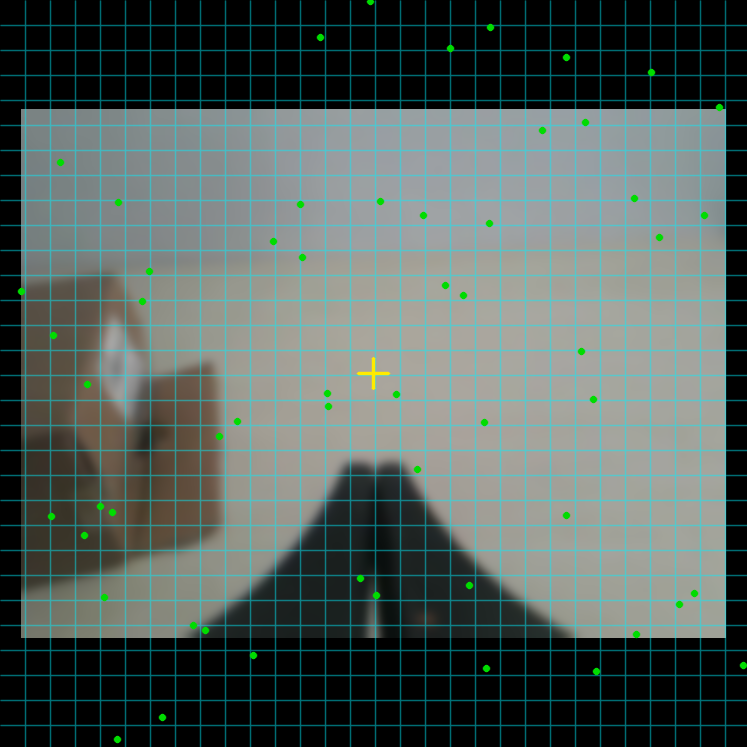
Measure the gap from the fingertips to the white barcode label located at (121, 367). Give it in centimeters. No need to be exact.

29 cm

